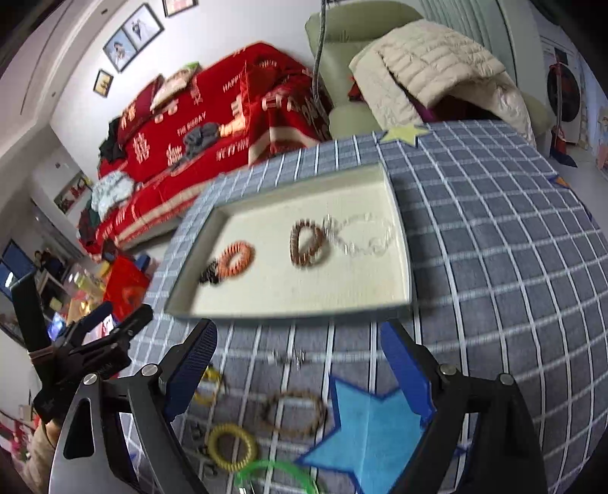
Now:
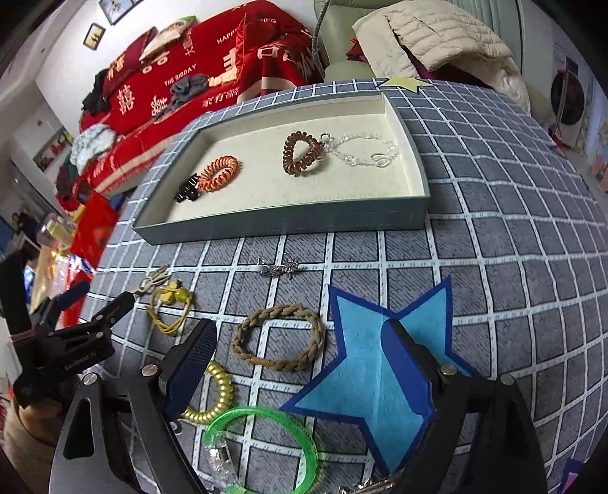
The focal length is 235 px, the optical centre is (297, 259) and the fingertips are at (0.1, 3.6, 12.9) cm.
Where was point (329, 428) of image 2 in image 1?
[328, 476]
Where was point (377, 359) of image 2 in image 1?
[364, 430]
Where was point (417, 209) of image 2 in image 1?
[402, 309]
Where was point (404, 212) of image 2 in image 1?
[391, 312]
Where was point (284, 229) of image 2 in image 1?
[293, 323]
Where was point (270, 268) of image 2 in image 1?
[283, 357]
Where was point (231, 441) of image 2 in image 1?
[256, 484]
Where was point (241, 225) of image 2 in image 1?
[258, 318]
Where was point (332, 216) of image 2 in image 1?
[330, 317]
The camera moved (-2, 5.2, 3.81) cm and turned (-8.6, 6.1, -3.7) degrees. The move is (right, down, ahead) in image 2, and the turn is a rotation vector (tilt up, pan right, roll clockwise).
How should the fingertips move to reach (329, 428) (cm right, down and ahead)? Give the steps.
Match in image 1: (328, 476)
Lens distortion: significant, but it mostly cancels in the depth
Corrected for the turn = (328, 476) rotated by (8.6, -6.1, 3.7) degrees = (289, 418)
Shift in x = 289 - 329 = -40 px
Pixels from centre = 289 - 297 = -8 px
Depth = (focal length * move right - pixels from centre * move ahead) / shift = (235 * (-2) - (-8) * 3.81) / (-40) = (-470 - (-30.48)) / (-40) = -439.52 / (-40) = 11.0 cm
Right of the camera: about 1.9 cm
Down from the camera: about 9.8 cm
From the fingertips = (right, down, depth) - fingertips = (1.9, 9.8, 11.0) - (0.1, 3.6, 12.9) = (1.8, 6.2, -1.9) cm
Between the fingers? no
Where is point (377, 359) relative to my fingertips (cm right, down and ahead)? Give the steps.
Match in image 1: (364, 430)
Lens distortion: too large to triangulate
Depth by eye: about 12.6 cm
Right of the camera: about 4.8 cm
Down from the camera: about 6.0 cm
From the fingertips = (right, down, depth) - fingertips = (4.8, 6.0, 12.6) - (0.1, 3.6, 12.9) = (4.7, 2.4, -0.3) cm
Between the fingers? no
